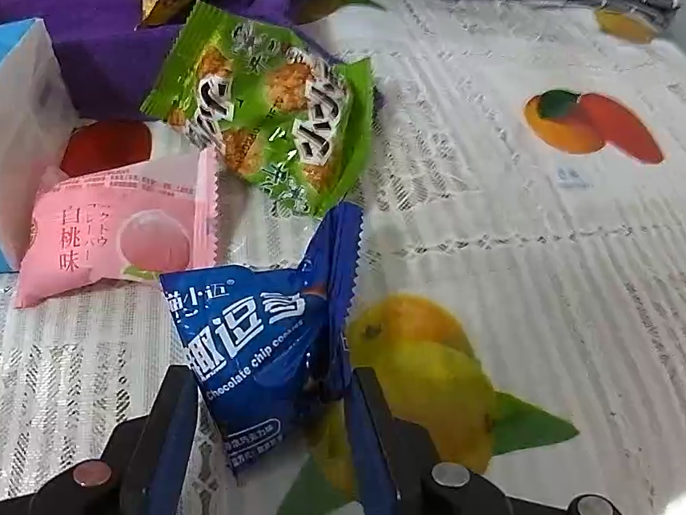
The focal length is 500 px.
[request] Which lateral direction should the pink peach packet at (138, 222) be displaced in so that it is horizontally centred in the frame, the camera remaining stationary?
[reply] Right
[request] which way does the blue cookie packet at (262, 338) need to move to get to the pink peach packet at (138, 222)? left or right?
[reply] Left
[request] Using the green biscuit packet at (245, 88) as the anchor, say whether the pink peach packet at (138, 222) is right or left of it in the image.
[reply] Left
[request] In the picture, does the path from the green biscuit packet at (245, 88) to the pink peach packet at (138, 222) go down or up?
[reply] Down
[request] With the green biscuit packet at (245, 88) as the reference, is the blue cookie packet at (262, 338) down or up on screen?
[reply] Down
